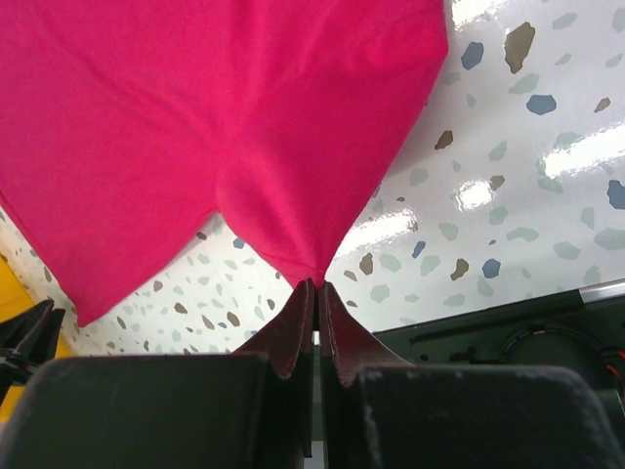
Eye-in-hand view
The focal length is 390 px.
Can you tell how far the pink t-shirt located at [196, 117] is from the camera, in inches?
13.3
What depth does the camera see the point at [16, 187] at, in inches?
19.7
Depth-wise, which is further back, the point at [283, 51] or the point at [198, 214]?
point at [198, 214]
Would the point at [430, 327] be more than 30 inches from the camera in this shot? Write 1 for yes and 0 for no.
0
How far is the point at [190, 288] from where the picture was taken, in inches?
16.9
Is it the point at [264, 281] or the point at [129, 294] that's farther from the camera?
point at [129, 294]
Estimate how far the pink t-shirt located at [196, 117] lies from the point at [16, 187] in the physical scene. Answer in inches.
13.3
